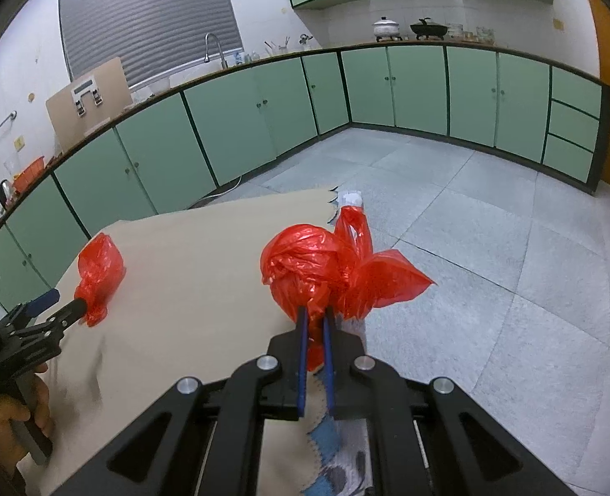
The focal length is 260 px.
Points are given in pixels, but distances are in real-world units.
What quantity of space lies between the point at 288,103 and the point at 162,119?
2.929ft

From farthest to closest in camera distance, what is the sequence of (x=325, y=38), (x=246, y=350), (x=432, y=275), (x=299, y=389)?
(x=325, y=38) > (x=432, y=275) > (x=246, y=350) > (x=299, y=389)

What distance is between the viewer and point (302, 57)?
1.513 metres

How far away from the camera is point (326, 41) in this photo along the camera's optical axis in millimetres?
2068

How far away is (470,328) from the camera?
59.6 centimetres

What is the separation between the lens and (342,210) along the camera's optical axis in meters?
0.147

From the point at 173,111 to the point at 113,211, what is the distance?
66.3cm

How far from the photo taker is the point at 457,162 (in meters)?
1.297

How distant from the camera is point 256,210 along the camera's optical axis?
0.300m

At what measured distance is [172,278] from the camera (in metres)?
0.244

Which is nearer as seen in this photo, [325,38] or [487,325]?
[487,325]

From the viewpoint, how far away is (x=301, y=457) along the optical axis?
0.102 m

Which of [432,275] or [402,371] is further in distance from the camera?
[432,275]

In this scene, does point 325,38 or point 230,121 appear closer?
point 230,121

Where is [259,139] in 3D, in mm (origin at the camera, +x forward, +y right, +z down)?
(1608, -312, -737)

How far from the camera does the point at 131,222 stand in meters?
0.399

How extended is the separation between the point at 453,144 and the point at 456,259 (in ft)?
3.897

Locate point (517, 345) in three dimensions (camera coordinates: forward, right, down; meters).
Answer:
(0.496, 0.601, 0.278)

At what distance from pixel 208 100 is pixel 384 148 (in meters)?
1.200

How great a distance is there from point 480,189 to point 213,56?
206.9 cm

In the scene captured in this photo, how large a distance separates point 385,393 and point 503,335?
2.485 feet

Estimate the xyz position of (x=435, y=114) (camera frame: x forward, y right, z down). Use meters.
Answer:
(1.472, 0.921, -0.962)

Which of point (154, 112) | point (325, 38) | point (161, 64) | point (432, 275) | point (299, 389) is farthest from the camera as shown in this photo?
point (325, 38)
